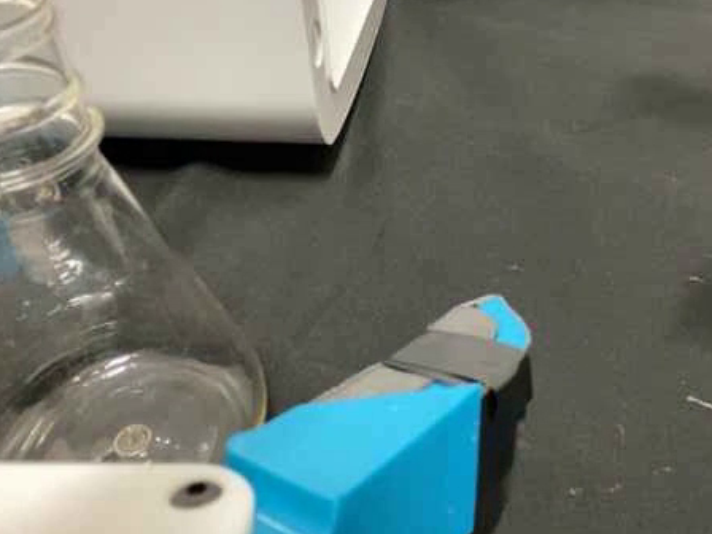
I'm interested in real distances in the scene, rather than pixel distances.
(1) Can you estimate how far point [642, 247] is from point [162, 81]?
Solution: Straight line: 20.8 centimeters.
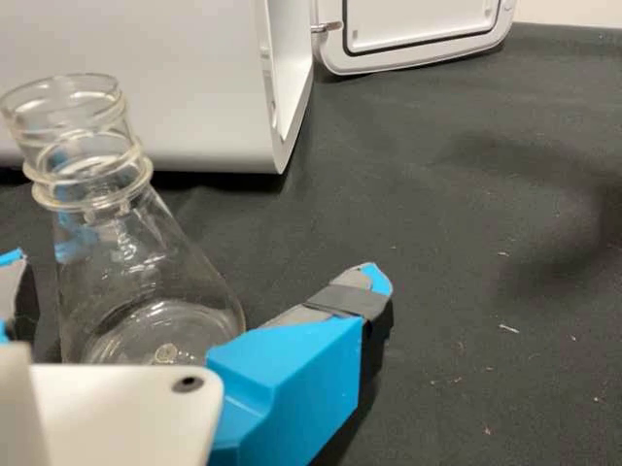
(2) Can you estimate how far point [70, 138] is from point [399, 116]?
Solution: Straight line: 35.9 centimeters.
